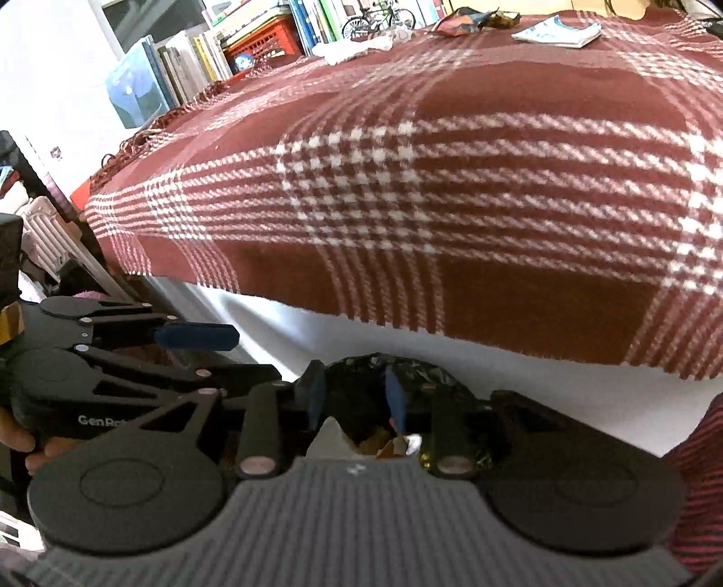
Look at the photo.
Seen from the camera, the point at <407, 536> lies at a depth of 4.0 cm.
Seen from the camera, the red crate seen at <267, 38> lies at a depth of 65.0 cm.
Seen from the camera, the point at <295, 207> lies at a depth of 20.0 cm.
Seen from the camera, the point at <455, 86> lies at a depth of 14.1 cm.
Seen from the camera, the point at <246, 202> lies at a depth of 21.9 cm.
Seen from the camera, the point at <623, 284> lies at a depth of 12.0 cm.
